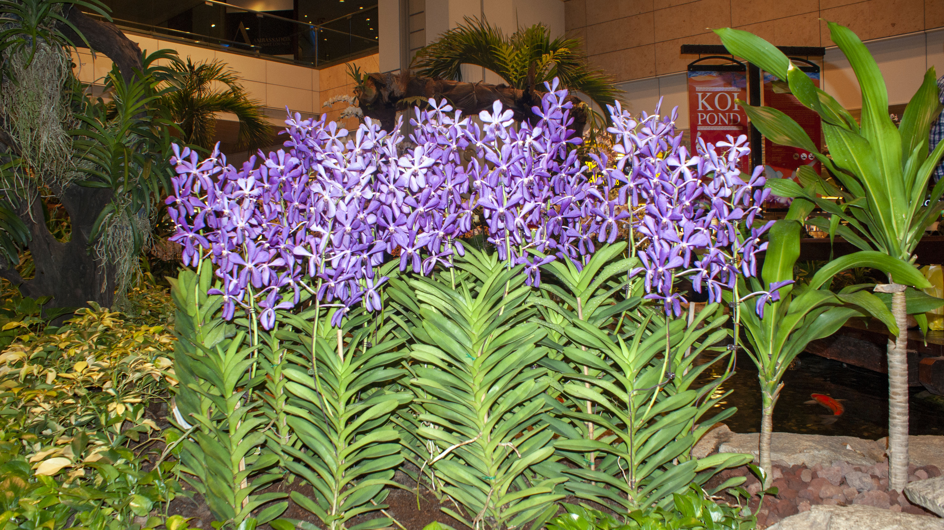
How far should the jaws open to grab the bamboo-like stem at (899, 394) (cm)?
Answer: approx. 3.0 centimeters
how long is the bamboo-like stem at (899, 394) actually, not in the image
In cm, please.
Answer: approx. 35.9 centimeters
